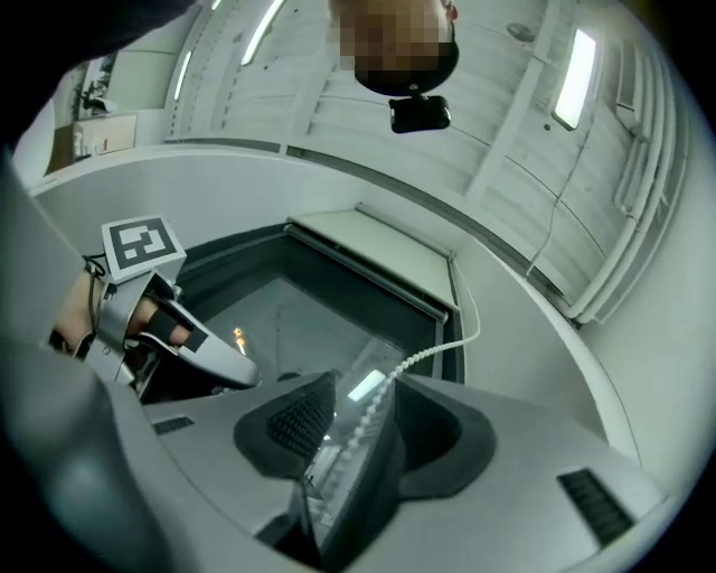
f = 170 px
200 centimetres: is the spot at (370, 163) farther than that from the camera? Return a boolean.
False
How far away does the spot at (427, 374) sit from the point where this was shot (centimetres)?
About 37.7 centimetres
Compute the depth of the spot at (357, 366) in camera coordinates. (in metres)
About 0.352 metres
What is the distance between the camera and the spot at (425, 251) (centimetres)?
About 103.3 centimetres
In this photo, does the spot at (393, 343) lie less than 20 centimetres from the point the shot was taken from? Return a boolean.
False
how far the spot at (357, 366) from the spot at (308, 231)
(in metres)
About 0.573 metres
